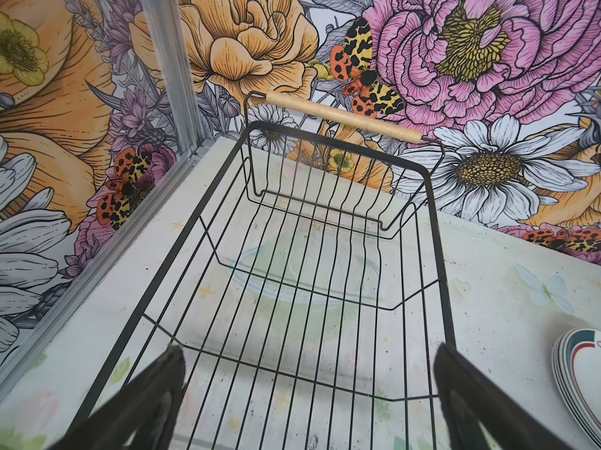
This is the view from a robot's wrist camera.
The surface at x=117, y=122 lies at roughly 43 centimetres from the camera.
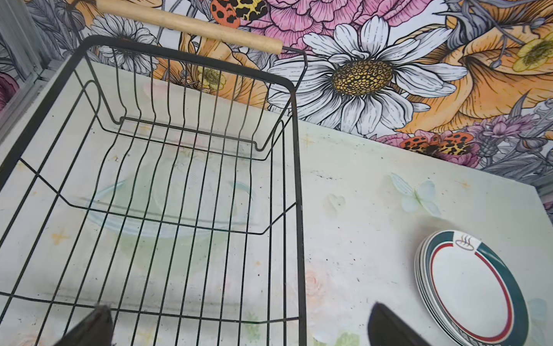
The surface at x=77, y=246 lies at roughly 34 centimetres from the camera.
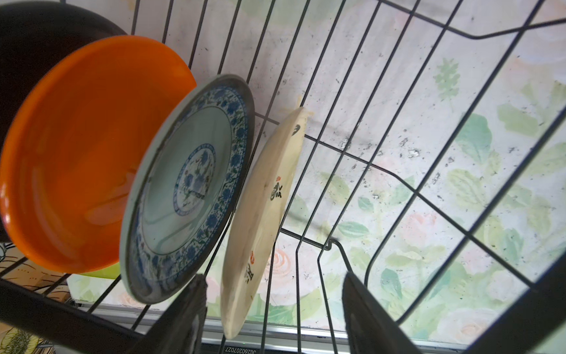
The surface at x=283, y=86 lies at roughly 21 centimetres from the camera.
